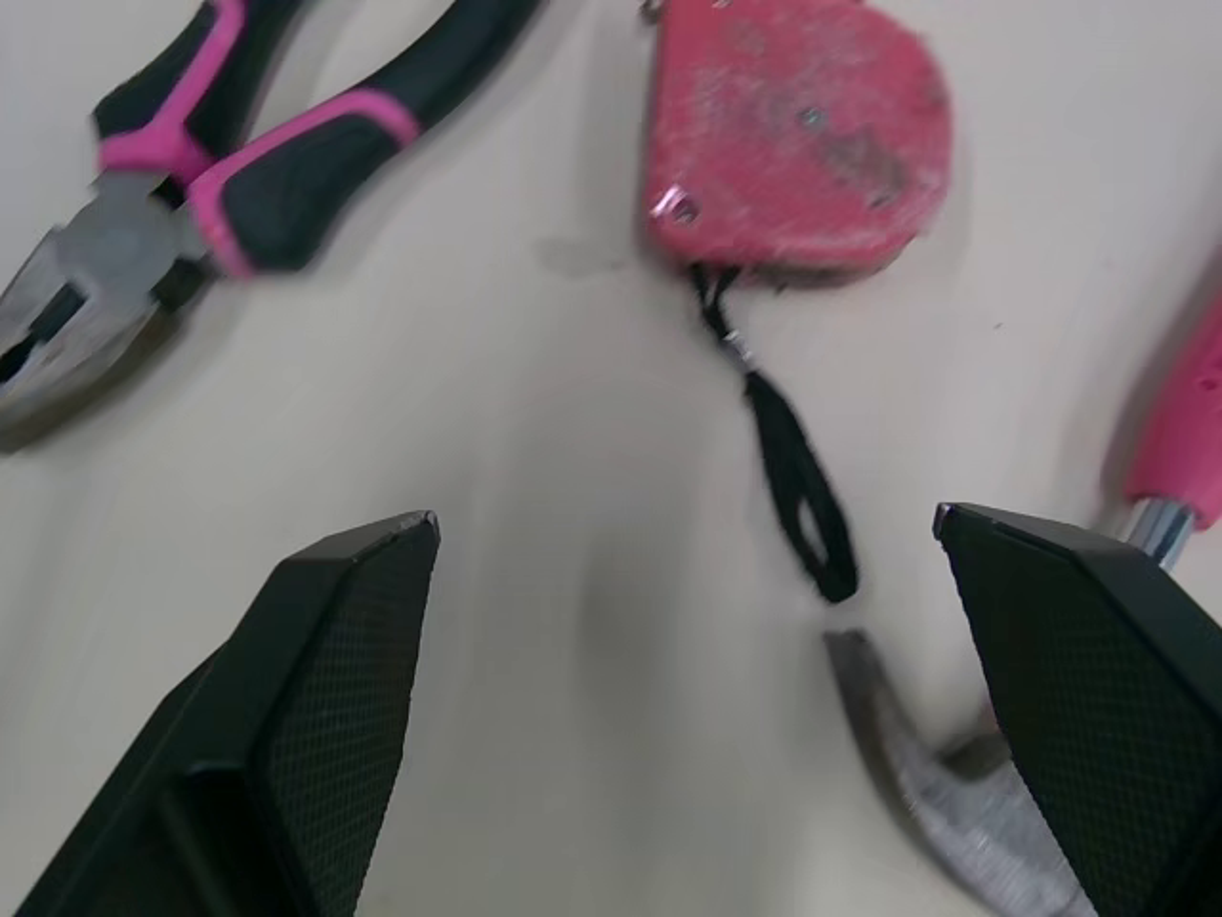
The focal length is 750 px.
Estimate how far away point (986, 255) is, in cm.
15.9
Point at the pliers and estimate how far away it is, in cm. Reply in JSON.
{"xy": [188, 209], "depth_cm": 14.1}
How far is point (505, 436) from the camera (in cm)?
14.6
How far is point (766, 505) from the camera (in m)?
0.145
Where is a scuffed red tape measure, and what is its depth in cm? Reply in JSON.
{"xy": [799, 138], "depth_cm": 14.4}
